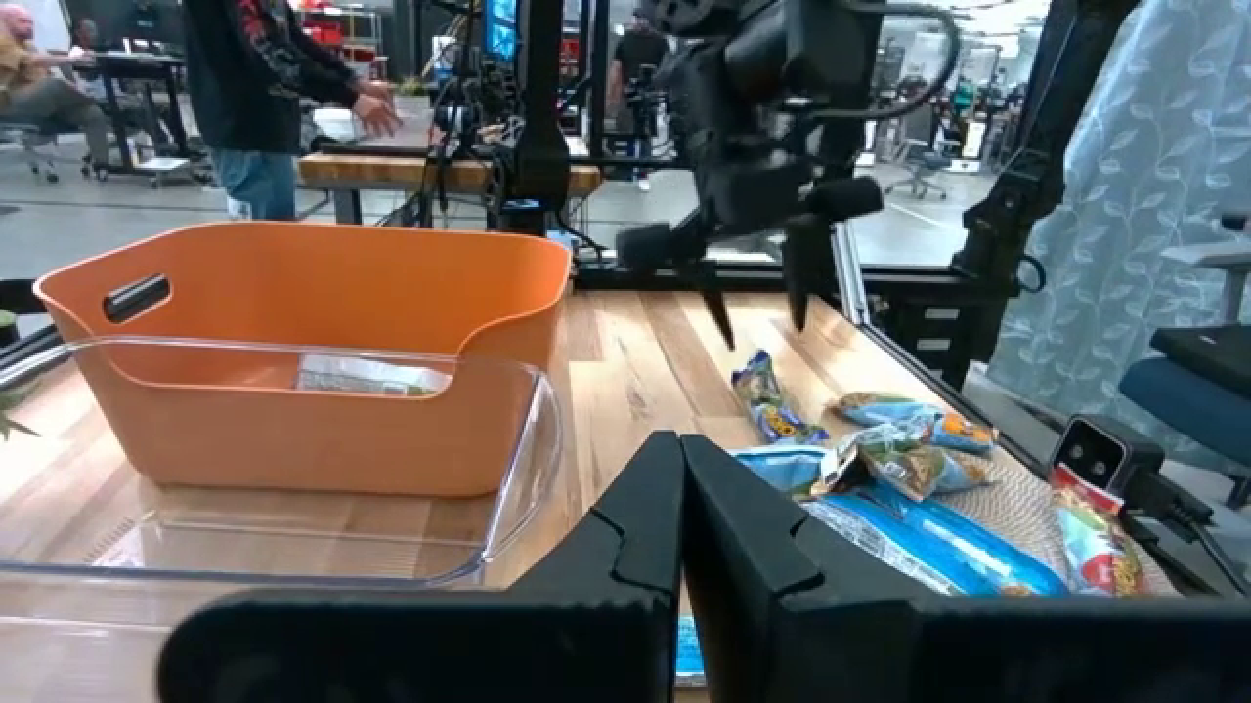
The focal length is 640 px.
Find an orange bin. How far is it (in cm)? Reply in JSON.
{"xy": [444, 293], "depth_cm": 51.0}
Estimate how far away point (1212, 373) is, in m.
1.061
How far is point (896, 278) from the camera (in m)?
0.745
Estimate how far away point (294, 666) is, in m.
0.034
